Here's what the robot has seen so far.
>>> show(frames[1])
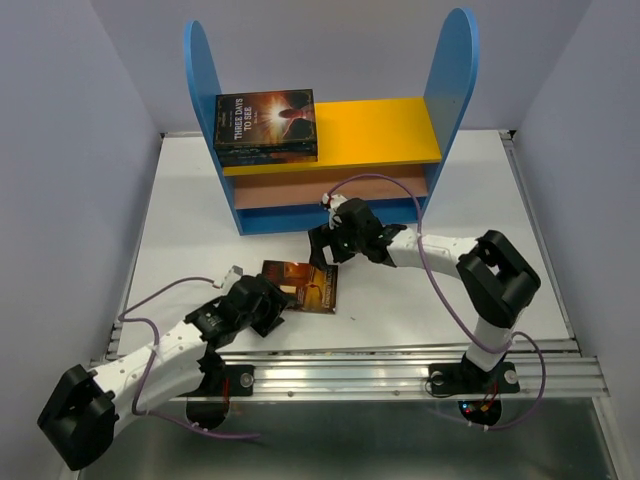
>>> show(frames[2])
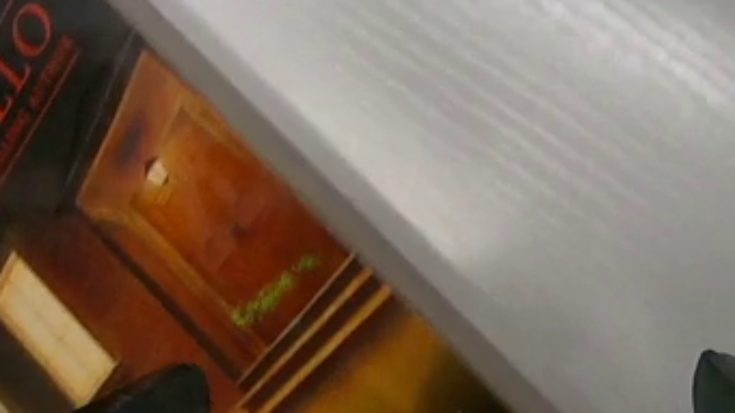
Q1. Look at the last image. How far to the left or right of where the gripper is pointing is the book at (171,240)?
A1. Left: 6.6 centimetres.

